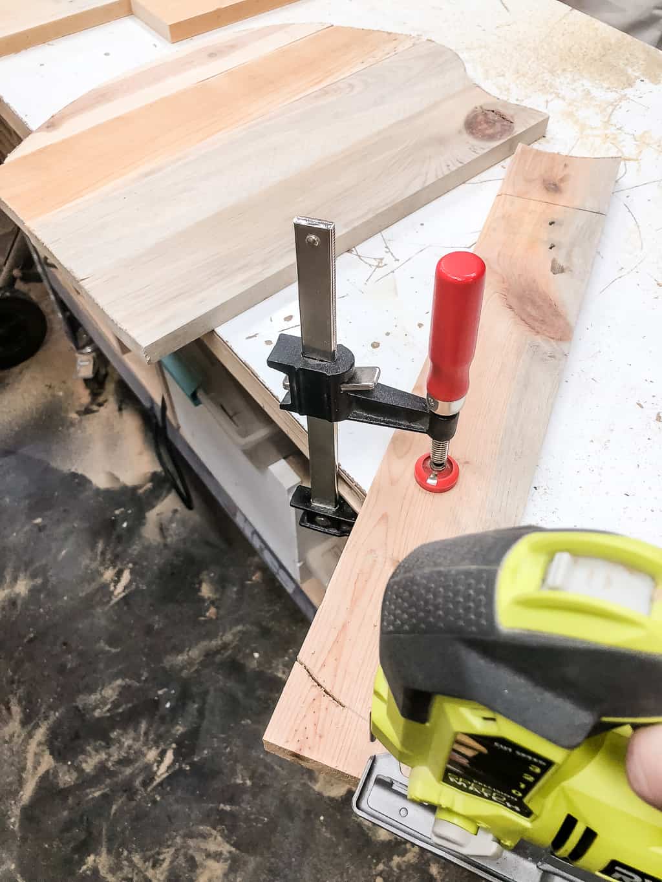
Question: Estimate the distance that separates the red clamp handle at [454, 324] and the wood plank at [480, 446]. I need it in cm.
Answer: 14.4cm

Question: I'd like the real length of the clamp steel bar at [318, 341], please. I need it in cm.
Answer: 18.4cm

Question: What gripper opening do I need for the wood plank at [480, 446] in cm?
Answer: 10.3cm

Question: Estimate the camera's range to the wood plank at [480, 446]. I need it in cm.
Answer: 64.9cm

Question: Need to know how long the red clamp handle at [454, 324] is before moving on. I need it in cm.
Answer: 9.3cm

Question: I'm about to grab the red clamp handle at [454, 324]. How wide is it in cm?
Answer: 2.7cm

